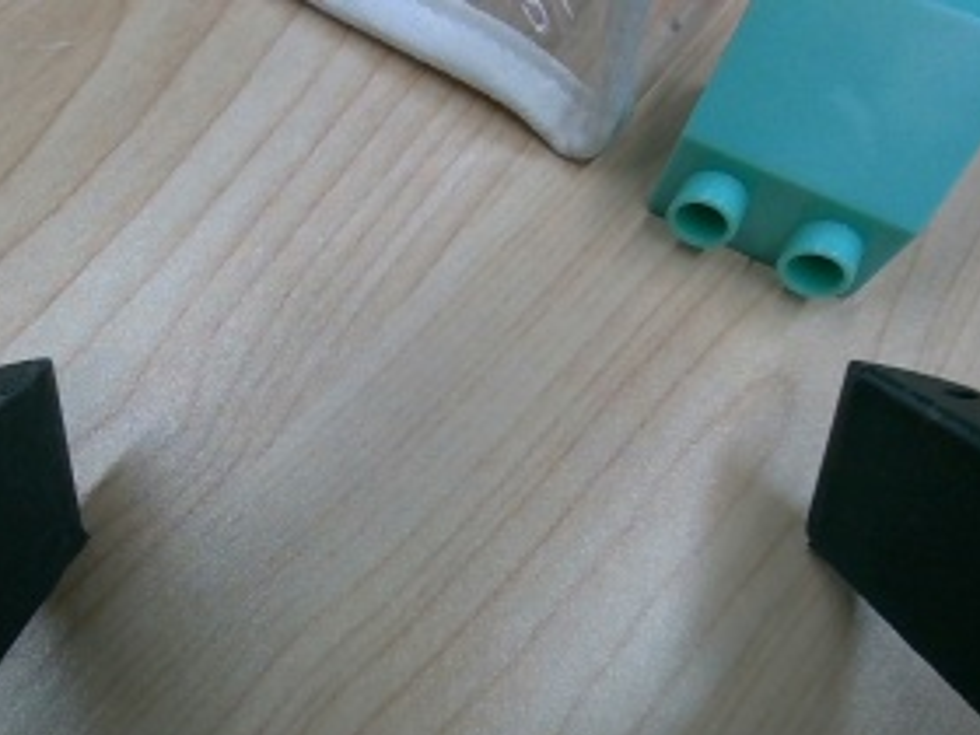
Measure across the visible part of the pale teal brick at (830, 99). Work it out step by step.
Real size: about 3.2 cm
Endpoints: (730, 46), (965, 171)
Size in pixels = sqrt((965 - 730)^2 + (171 - 46)^2) = 266 px
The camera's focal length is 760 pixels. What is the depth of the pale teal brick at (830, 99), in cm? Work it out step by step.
Depth = focal length * real size / size in pixels = 760 * 3.2 / 266 = 9.1 cm
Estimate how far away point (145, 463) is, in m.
0.098
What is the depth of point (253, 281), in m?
0.108
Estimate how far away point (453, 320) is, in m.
0.106
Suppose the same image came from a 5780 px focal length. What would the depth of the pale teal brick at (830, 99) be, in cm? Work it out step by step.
Depth = focal length * real size / size in pixels = 5780 * 3.2 / 266 = 69.5 cm
